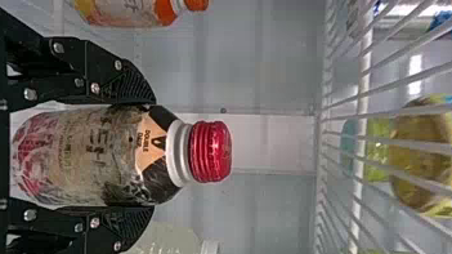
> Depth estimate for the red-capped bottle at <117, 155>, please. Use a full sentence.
The distance from the camera to the red-capped bottle at <117, 155> comes out to 13.2 cm.
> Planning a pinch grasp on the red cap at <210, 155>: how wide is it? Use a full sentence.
The red cap at <210, 155> measures 2.1 cm across.
